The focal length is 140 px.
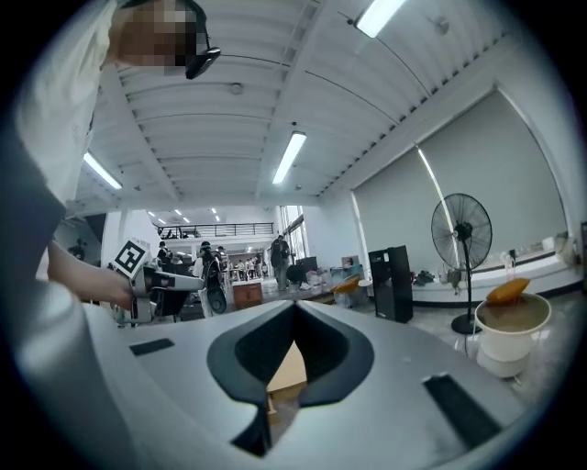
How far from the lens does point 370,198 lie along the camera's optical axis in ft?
9.196

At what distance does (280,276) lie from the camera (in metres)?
3.959

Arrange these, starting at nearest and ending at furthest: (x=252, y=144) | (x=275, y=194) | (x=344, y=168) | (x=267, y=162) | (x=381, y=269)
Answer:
(x=381, y=269), (x=252, y=144), (x=267, y=162), (x=344, y=168), (x=275, y=194)

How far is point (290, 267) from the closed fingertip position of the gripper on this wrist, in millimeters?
3925

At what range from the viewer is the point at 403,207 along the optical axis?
6.930ft

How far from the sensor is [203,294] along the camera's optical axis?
1951mm

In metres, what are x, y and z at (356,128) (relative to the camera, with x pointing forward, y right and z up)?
(1.796, 1.068, 1.648)

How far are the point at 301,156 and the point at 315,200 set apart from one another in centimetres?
193.5

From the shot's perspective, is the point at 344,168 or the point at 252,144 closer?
the point at 252,144

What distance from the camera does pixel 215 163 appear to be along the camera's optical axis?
7.316 feet

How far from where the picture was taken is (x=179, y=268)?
2.909m

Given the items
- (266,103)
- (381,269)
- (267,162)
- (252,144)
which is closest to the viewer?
(266,103)

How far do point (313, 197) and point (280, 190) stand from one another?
3.733 ft

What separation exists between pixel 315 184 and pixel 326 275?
2552mm

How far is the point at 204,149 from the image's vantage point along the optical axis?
71.75 inches

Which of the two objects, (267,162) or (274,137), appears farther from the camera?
(267,162)

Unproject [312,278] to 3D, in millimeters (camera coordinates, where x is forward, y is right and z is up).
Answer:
(3504, 572, -1336)

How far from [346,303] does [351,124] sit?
3332 mm

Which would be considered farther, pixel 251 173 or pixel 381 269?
pixel 251 173

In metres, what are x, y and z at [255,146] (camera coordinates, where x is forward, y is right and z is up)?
(2.032, -0.593, 1.378)

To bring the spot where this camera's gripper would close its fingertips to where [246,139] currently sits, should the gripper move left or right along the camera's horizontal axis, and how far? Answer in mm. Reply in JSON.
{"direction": "left", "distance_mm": 695}

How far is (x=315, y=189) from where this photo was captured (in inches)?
154.04

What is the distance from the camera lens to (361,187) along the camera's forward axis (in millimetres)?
2976

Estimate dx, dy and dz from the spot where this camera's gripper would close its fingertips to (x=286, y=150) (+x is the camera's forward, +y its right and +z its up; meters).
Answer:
(1.678, -0.055, 1.179)

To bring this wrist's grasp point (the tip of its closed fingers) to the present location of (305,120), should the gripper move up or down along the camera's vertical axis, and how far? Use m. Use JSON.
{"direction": "up", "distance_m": 1.603}

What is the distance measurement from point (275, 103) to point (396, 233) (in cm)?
295.1

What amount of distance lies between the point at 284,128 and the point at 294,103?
1.380 feet
